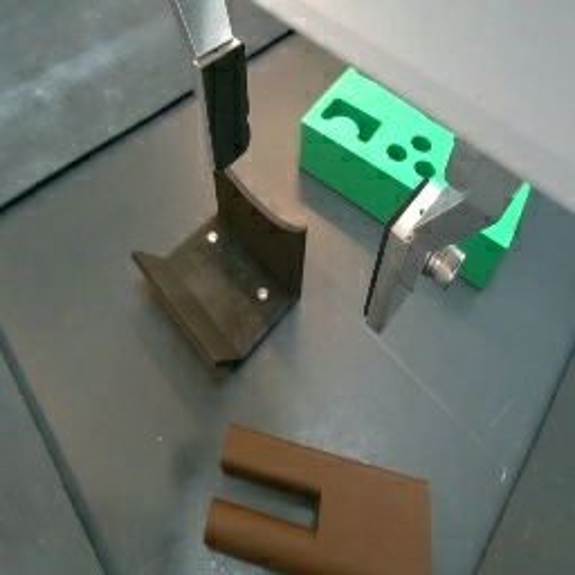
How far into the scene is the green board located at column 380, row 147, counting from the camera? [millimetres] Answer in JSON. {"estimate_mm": 373}
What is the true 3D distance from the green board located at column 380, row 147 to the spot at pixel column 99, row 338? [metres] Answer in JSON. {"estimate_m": 0.314}
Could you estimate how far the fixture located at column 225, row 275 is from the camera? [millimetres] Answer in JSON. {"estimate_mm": 346}
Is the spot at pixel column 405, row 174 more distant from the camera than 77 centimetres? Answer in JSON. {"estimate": false}
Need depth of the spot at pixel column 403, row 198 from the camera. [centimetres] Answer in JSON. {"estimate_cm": 35.6}
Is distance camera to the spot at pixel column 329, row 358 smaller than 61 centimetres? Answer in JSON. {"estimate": true}
